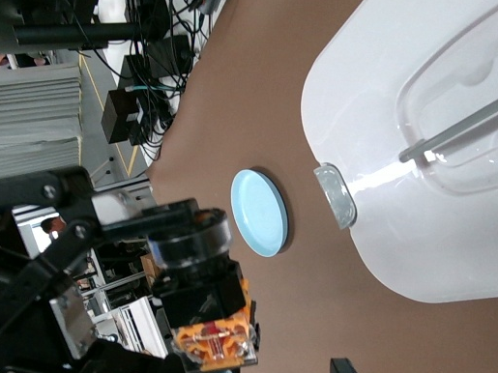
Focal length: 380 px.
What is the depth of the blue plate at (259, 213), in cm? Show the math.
Physical size: about 18.2 cm
Edge pixels: (239, 172), (278, 250)
Apparent size = sqrt((278 - 239)^2 + (250 - 172)^2) = 87 px
Depth = focal length * physical size / apparent size = 380 * 18.2 / 87 = 79.5 cm
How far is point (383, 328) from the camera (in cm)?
58.0
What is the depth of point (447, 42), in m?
0.240
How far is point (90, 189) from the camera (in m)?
0.158
